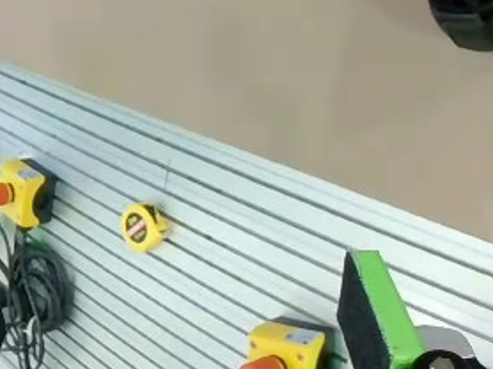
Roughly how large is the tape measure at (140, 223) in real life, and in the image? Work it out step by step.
True span: about 6.2 cm
Edge pixels: (129, 206), (155, 246)
Apparent span = sqrt((155 - 129)^2 + (246 - 206)^2) = 48 px
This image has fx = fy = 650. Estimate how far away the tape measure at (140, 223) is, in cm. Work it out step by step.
Depth = focal length * true span / apparent span = 650 * 6.2 / 48 = 84.0 cm
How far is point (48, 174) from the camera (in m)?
0.957
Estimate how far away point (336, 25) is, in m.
0.466
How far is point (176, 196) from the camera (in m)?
0.781
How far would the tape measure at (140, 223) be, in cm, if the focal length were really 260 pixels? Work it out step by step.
Depth = focal length * true span / apparent span = 260 * 6.2 / 48 = 33.6 cm
